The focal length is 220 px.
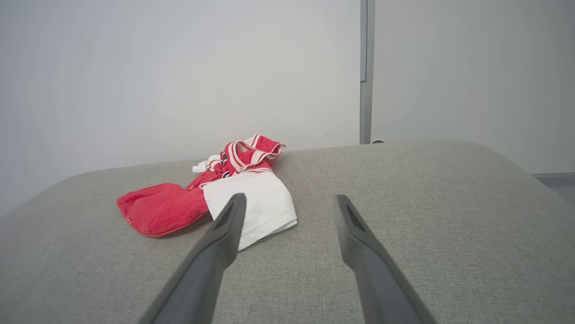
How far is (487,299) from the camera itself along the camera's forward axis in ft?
0.584

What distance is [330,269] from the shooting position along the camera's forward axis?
0.732ft

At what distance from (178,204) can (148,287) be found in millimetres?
95

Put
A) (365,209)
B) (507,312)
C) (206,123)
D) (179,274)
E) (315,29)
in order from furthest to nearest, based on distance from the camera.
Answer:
1. (206,123)
2. (315,29)
3. (365,209)
4. (507,312)
5. (179,274)

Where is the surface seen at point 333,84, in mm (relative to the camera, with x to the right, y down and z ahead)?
(134, -210, 618)

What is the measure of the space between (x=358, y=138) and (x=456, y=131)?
29.5cm

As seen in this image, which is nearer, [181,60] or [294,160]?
[294,160]

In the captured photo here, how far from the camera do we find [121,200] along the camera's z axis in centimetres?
36.2

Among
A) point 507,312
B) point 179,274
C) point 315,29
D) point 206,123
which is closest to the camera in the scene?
point 179,274

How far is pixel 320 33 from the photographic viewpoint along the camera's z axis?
0.561m

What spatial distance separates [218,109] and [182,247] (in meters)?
0.487

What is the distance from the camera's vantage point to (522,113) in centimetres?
61.4

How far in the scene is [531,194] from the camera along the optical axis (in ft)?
0.903

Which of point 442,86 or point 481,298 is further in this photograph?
point 442,86

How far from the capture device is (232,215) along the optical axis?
9.2cm

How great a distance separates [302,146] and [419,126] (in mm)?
355

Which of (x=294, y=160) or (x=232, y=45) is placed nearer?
(x=294, y=160)

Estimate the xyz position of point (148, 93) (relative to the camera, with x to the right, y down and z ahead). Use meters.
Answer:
(-0.419, -0.202, 0.671)

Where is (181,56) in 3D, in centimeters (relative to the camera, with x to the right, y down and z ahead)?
(-28.9, -28.8, 61.4)

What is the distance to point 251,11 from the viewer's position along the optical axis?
551mm

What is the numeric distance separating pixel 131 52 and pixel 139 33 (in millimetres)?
60

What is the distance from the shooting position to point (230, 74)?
2.059 ft

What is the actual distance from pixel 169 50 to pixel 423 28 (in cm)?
66.9
